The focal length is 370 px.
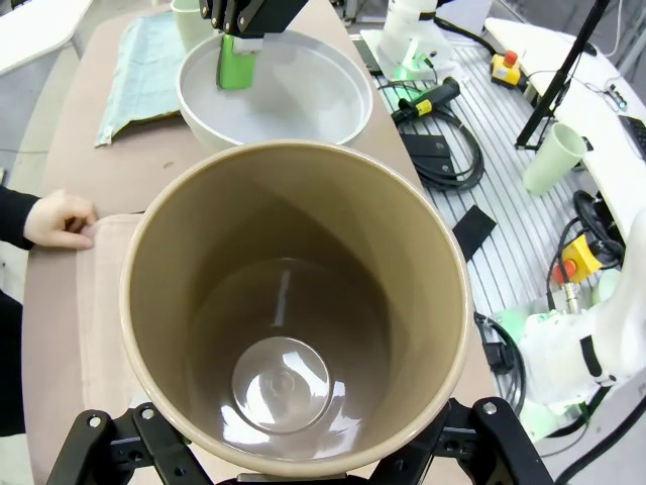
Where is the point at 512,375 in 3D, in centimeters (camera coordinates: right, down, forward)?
(31.0, 19.7, 49.9)

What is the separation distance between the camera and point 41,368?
1.189ft

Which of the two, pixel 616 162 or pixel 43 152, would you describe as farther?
pixel 43 152

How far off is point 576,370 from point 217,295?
0.488 meters

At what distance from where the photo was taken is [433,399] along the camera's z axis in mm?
72

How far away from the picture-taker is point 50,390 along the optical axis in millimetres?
352

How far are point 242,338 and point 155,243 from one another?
0.256 feet

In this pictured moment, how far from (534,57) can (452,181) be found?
1.994ft

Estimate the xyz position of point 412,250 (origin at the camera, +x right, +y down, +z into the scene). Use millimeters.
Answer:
(30, 0, 112)

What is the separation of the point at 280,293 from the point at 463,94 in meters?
0.882

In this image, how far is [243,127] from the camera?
232mm

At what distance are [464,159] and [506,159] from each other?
116 mm

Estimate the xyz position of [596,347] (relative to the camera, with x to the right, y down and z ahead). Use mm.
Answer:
(349, 120, 350)

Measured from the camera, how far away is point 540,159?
2.079 feet

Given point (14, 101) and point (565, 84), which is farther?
point (14, 101)

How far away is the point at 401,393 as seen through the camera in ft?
0.351

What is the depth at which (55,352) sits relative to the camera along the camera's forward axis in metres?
0.373

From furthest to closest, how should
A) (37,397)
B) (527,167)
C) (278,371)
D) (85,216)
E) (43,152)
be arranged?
(43,152), (527,167), (85,216), (37,397), (278,371)

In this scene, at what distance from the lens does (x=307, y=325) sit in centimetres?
16.2

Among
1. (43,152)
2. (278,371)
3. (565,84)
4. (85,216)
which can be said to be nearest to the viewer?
(278,371)

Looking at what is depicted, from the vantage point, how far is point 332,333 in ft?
0.516

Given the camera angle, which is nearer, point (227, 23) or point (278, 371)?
point (278, 371)

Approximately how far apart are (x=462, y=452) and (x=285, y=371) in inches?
3.53
